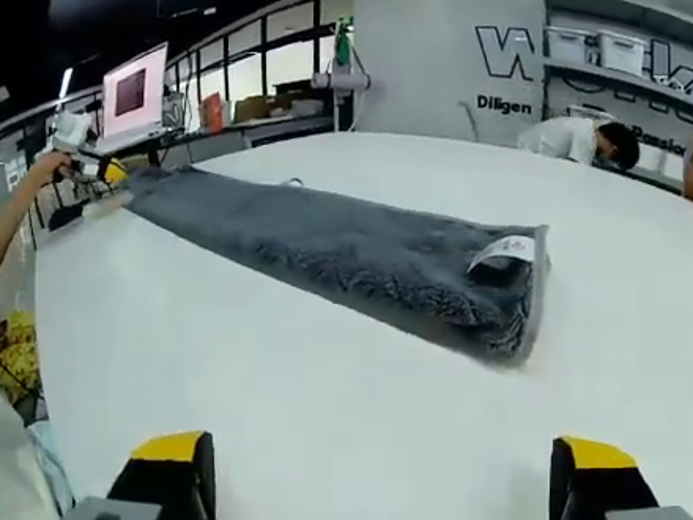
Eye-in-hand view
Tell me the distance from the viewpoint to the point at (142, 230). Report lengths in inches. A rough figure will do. roughly 16 inches
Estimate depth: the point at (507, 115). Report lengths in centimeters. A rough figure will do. roughly 227 centimeters
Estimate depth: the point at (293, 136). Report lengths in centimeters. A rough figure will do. roughly 258 centimeters
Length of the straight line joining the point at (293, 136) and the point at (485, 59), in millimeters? roughly 1703 millimeters
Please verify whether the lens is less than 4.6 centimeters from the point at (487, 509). nope
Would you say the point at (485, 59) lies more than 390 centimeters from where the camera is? nope
